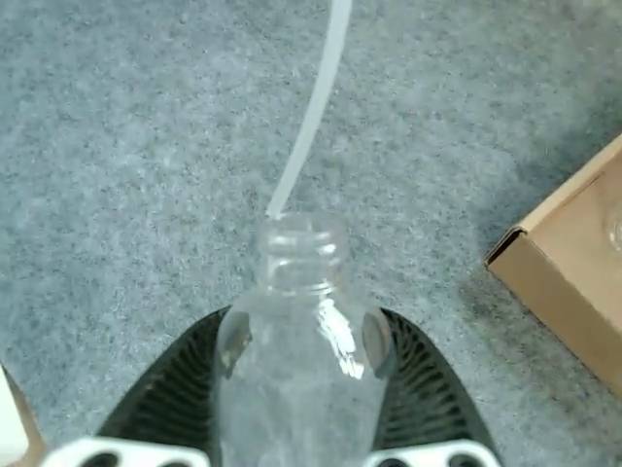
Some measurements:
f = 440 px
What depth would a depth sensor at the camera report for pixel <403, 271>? 8.8 inches.
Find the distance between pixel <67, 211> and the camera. 9.1 inches.
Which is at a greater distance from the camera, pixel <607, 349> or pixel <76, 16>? Pixel <76, 16>.
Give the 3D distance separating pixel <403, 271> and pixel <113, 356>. 5.6 inches.
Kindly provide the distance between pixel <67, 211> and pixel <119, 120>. 2.5 inches.
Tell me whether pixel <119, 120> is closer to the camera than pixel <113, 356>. Nope.
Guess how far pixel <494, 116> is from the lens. 10.6 inches.
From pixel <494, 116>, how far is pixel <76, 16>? 11.2 inches.
